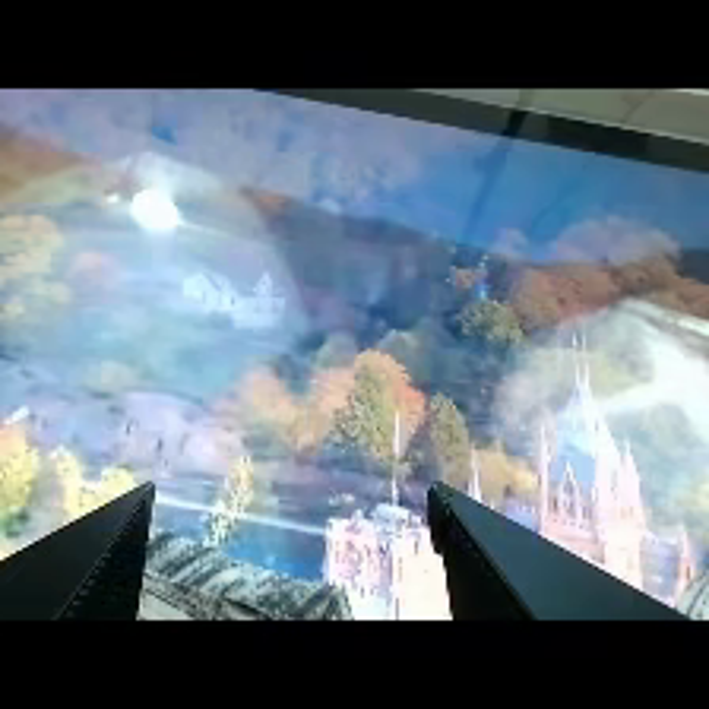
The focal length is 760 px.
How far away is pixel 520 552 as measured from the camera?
124mm

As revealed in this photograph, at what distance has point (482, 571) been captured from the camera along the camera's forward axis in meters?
0.127

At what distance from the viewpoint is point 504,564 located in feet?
0.395
